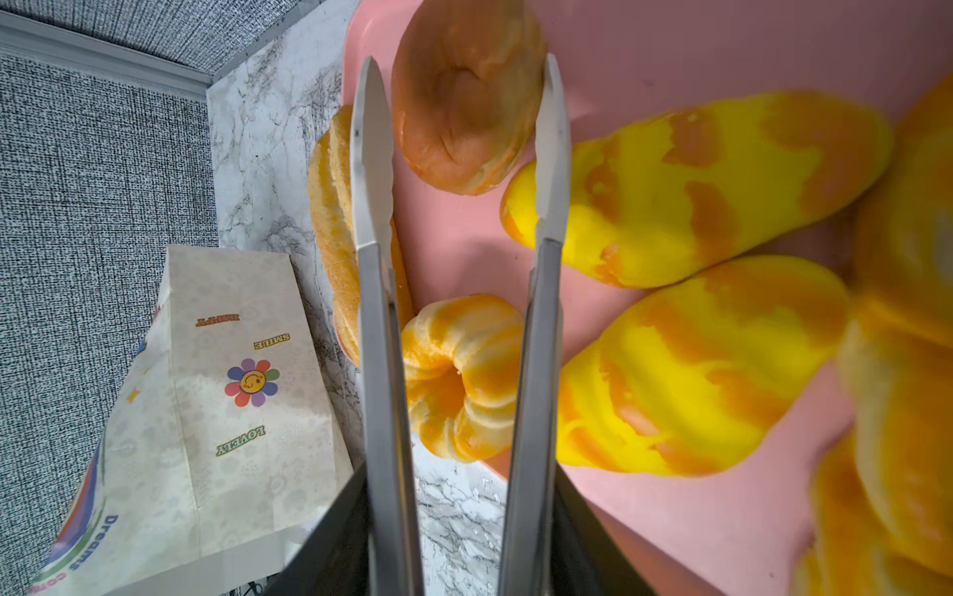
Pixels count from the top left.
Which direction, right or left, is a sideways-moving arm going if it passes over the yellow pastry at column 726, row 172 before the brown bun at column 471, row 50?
left
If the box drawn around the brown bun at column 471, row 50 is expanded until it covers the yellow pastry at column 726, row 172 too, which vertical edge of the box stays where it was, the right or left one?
left
